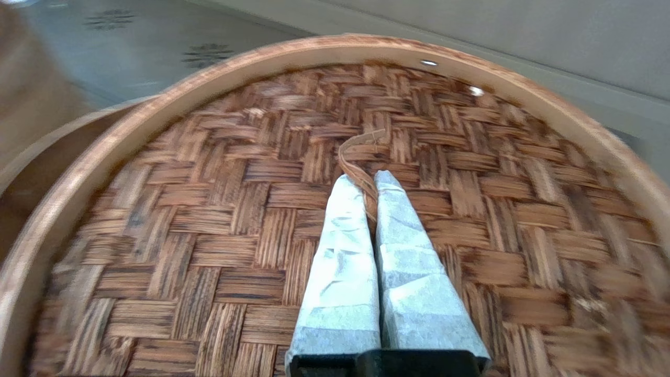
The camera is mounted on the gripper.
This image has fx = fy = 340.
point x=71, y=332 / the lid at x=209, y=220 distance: 6.2 cm
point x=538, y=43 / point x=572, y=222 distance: 53.6 cm
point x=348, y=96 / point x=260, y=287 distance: 11.6 cm
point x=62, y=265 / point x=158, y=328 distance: 5.5 cm
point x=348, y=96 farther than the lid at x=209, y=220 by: 4.4 cm
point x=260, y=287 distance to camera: 13.2 cm
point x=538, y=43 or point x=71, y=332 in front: Point x=71, y=332
